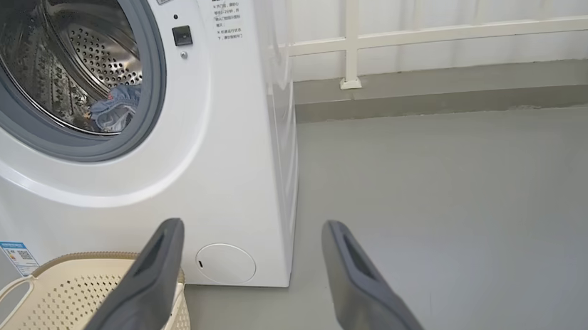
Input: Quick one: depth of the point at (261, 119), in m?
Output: 0.444 metres.
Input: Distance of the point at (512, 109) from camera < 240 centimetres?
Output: Yes.
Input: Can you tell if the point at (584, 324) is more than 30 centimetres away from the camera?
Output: Yes.
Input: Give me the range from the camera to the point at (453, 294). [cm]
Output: 61.1 centimetres.
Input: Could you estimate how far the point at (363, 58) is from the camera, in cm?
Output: 133.8 centimetres.
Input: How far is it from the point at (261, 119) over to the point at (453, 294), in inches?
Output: 17.3 inches.
